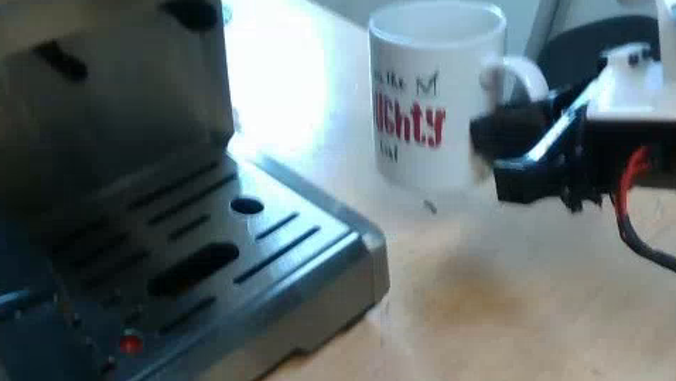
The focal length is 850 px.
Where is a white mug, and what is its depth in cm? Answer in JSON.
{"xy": [443, 71], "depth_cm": 47.0}
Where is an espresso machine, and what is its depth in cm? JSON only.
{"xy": [116, 252], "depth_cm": 43.3}
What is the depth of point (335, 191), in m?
0.586
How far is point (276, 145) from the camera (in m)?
0.613
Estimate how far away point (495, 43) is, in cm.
47.5
